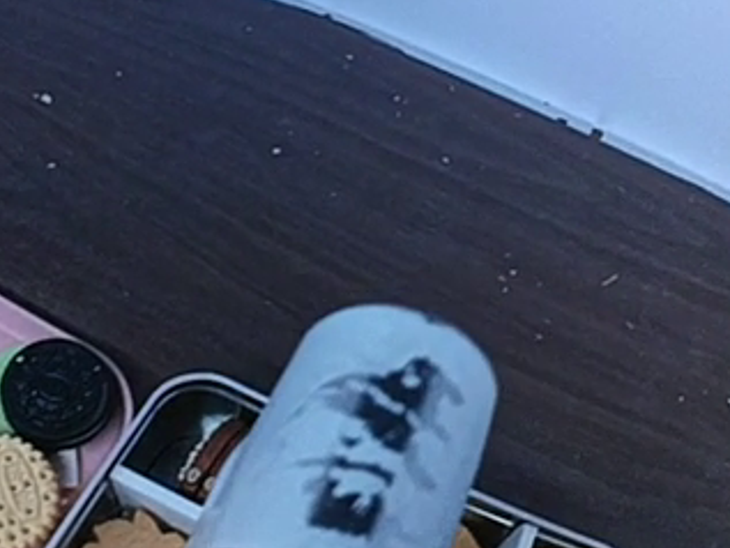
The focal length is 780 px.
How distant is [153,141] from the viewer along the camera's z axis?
16.18 inches

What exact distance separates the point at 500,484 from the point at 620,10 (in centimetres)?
30.5

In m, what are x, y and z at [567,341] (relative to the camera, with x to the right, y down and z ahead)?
(0.101, 0.035, 0.381)

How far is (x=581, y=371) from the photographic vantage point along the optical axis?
1.216 ft

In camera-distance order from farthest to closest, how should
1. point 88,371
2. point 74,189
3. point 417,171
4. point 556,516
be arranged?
point 417,171
point 74,189
point 556,516
point 88,371

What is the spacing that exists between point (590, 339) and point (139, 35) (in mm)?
327

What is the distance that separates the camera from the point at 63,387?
287 millimetres

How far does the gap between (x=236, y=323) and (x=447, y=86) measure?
9.08 inches

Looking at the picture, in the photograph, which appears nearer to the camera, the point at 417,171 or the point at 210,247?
the point at 210,247

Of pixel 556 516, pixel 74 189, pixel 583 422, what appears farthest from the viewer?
pixel 74 189

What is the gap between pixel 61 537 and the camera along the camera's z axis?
226 mm

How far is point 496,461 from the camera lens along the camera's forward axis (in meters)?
0.332

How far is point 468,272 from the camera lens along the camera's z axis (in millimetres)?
397

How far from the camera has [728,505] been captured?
336 millimetres

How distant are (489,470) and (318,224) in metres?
0.151

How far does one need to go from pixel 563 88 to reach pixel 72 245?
0.336 m

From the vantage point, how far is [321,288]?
1.220 feet

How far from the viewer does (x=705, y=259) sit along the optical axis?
44.0cm

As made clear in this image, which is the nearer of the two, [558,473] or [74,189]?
[558,473]

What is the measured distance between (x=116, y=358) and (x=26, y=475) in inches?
2.96

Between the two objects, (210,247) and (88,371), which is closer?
(88,371)

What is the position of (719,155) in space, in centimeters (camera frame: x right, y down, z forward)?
(24.3, -7.7, 49.4)

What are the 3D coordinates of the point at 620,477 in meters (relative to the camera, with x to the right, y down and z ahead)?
(0.116, 0.094, 0.337)
